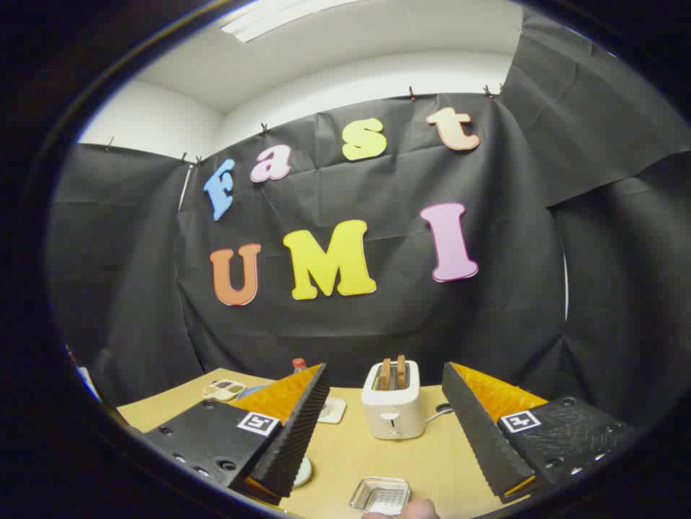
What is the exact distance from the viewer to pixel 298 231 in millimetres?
932

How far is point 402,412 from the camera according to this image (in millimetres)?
346

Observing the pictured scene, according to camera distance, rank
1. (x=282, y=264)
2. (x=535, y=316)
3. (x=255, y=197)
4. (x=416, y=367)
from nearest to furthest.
(x=416, y=367)
(x=535, y=316)
(x=282, y=264)
(x=255, y=197)

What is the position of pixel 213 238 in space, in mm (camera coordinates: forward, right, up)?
(1100, -722, 127)

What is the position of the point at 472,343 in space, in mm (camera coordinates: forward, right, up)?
(694, 446, -352)

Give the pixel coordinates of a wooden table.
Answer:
(435,461)

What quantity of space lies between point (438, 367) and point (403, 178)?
2.722 feet

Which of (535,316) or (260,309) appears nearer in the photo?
(535,316)

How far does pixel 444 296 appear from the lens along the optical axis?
0.73m

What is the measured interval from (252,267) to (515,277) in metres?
1.06

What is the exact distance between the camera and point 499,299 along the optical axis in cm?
67.0

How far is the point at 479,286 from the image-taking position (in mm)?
697

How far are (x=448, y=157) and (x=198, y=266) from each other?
1.35 m

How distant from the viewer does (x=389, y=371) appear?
466mm

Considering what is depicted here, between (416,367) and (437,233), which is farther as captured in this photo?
(437,233)

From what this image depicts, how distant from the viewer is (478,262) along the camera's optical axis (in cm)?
70.1

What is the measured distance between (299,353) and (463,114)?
1378 mm

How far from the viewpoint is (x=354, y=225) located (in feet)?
2.81
